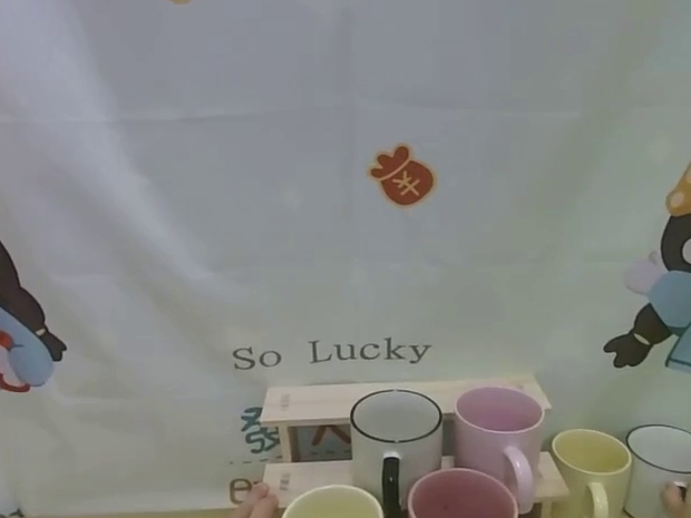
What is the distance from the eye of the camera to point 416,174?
52.9 cm

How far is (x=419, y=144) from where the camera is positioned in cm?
52.7

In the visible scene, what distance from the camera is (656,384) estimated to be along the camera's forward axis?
2.008 feet

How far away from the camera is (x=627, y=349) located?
1.950 feet

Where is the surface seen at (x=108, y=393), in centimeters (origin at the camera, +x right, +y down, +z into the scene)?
(-25.8, 16.3, 62.0)

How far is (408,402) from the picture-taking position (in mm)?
539

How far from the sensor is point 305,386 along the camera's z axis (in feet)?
2.062

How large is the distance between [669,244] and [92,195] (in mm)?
538

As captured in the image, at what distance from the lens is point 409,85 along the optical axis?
1.668 ft

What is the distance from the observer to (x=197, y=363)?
609mm

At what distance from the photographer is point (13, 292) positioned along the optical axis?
565 mm

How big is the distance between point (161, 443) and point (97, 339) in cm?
16.6

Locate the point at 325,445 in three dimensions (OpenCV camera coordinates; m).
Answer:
(-0.023, 0.247, 0.667)

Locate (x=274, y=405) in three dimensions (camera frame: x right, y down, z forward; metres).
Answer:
(-0.075, 0.173, 0.597)
